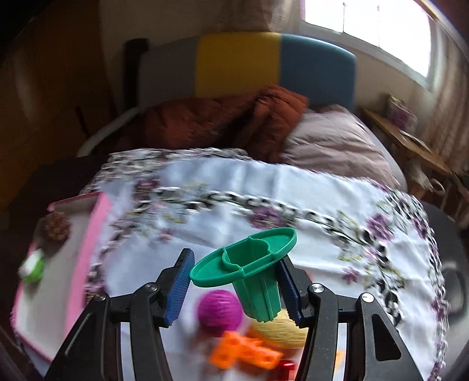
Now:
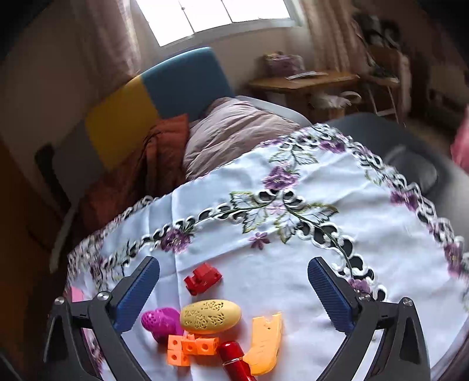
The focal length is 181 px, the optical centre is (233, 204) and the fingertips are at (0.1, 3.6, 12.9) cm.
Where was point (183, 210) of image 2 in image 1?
[287, 194]
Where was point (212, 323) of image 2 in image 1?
[288, 339]
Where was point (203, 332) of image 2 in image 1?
[271, 343]
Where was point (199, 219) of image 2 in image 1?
[304, 217]
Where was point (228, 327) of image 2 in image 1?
[296, 347]
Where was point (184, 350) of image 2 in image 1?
[238, 354]
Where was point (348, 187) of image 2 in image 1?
[417, 273]
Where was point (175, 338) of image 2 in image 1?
[235, 338]
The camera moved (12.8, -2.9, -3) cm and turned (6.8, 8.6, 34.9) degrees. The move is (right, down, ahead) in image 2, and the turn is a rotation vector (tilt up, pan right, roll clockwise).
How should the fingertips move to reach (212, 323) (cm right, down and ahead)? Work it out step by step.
Same point in image 1: (288, 339)
Lens distortion: too large to triangulate
Depth ≈ 16.0 cm
Right of the camera ≈ -2.3 cm
Down from the camera ≈ 12.6 cm
From the fingertips = (right, down, depth) - fingertips = (-2.3, 12.6, 16.0) - (0.1, 3.6, 12.9) = (-2.4, 9.0, 3.1) cm
Between the fingers? no
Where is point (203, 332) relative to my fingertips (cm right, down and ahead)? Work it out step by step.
Same point in image 1: (271, 343)
Lens distortion: too large to triangulate
Depth ≈ 16.0 cm
Right of the camera ≈ -3.3 cm
Down from the camera ≈ 14.0 cm
From the fingertips = (right, down, depth) - fingertips = (-3.3, 14.0, 16.0) - (0.1, 3.6, 12.9) = (-3.4, 10.4, 3.1) cm
Between the fingers? no
